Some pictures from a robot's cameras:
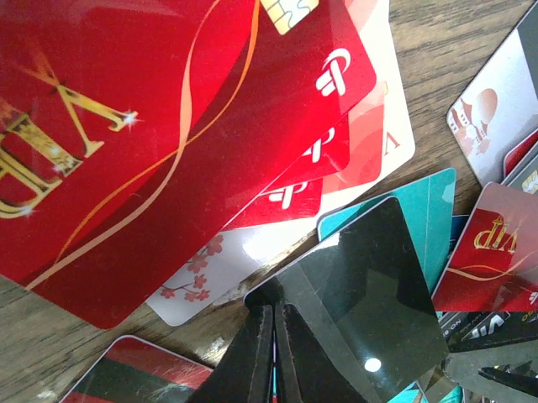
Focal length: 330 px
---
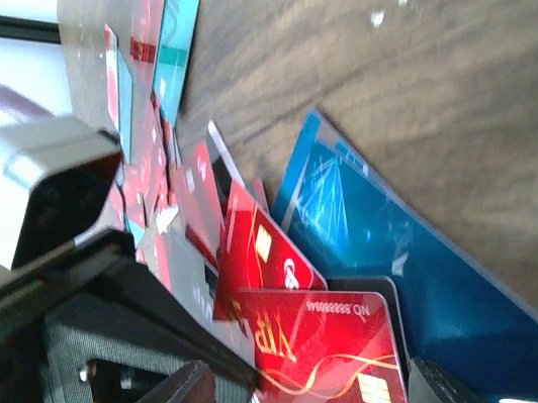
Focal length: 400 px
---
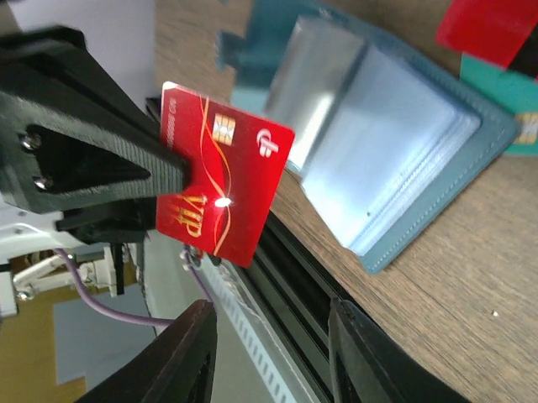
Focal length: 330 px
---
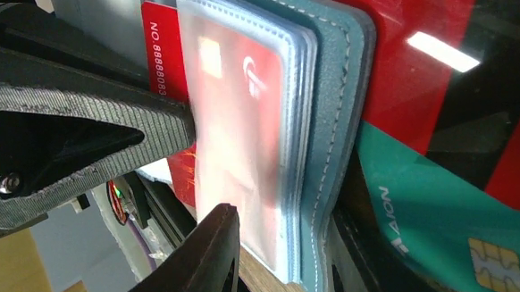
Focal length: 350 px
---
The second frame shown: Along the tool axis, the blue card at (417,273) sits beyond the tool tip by 1.0 cm.
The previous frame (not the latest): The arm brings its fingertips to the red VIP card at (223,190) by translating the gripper 2.2 cm to the left, 1.4 cm up and 6.4 cm forward.
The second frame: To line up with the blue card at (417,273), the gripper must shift right.
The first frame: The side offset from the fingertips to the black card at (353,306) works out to 2.5 cm to the right.
